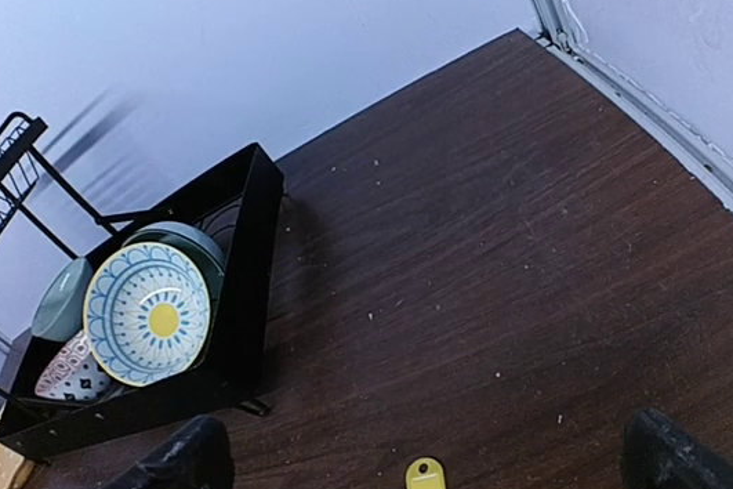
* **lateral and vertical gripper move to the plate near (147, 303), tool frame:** left 9.7 inches and down 5.8 inches
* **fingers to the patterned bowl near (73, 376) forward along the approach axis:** 6.3 inches
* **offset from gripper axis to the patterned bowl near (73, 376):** left 11.9 inches and down 7.1 inches
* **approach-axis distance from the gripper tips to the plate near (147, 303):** 9.3 inches
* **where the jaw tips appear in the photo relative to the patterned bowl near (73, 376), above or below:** below
